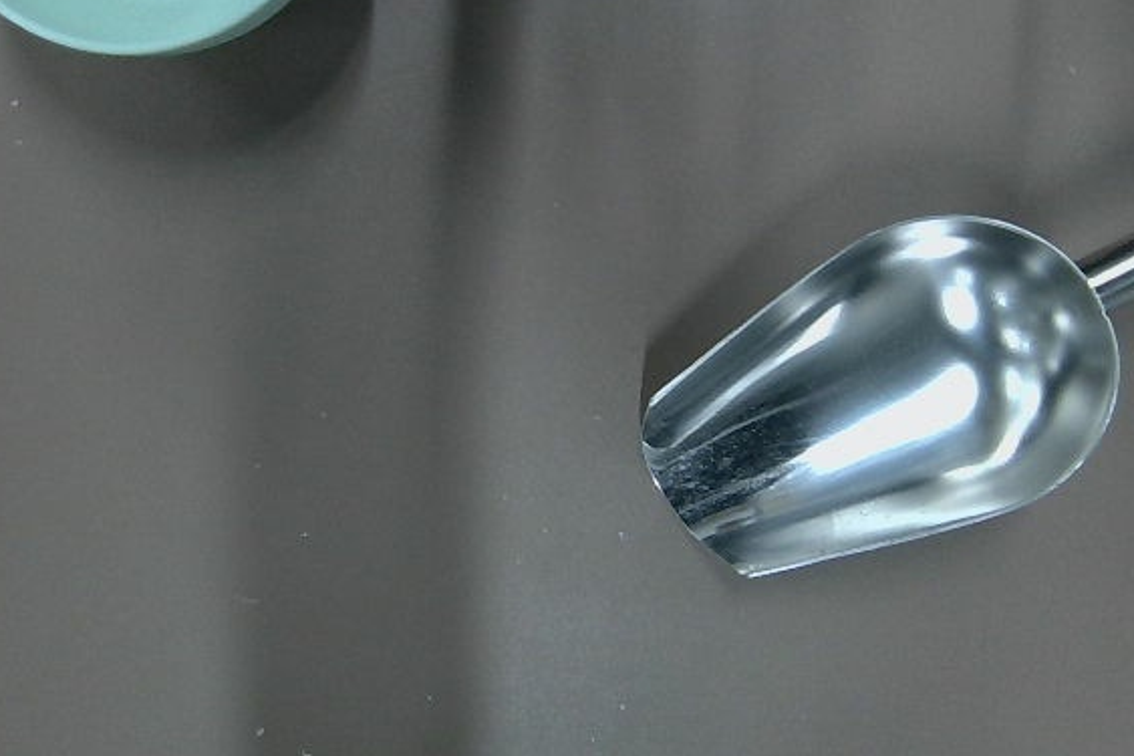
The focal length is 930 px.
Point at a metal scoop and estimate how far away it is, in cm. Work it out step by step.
Location: (887, 392)
Edges: (643, 453), (1111, 325)
Span in the image = sqrt((1111 - 643)**2 + (453 - 325)**2) = 485 px
Real span ~ 14.8 cm
Depth = focal length * real span / span in the image = 930 * 14.8 / 485 = 28.4 cm
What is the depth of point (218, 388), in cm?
33.5
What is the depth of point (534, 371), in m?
0.33
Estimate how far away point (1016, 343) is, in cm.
29.2
